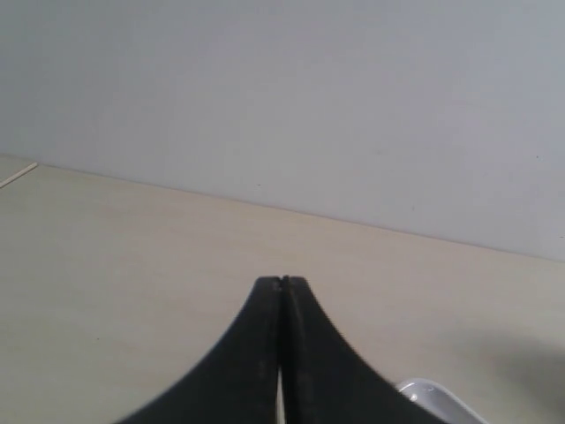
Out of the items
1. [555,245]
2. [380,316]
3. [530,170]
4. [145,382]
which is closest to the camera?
[145,382]

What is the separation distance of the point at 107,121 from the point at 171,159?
108 mm

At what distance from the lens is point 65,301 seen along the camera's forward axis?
0.425 metres

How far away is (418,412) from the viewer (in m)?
0.062

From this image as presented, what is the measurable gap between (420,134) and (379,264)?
0.651 ft

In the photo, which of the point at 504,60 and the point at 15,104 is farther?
the point at 15,104

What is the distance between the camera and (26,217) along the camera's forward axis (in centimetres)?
54.8

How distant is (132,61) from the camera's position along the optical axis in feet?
2.014

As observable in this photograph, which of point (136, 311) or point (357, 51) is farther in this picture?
point (357, 51)

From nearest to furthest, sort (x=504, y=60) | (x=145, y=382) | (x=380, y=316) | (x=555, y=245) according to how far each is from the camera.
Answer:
(x=145, y=382), (x=380, y=316), (x=504, y=60), (x=555, y=245)

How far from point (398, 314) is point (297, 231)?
0.647ft

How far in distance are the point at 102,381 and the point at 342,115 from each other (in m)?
0.448

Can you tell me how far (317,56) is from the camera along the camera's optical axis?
0.595m

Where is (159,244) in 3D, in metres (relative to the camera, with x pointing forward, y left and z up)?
(0.547, 0.153, -0.065)

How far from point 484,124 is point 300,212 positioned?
0.983 feet

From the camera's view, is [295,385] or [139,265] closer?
[295,385]

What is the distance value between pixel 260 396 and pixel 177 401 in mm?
12

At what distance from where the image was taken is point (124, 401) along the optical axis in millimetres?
337

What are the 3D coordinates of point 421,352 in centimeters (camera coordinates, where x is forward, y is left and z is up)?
(45.1, -14.5, -16.5)

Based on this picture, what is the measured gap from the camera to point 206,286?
48.6 centimetres

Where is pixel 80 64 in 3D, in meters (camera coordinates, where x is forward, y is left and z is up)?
(0.621, 0.283, 0.181)

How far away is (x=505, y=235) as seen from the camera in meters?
0.699

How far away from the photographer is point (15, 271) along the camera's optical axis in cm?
45.1
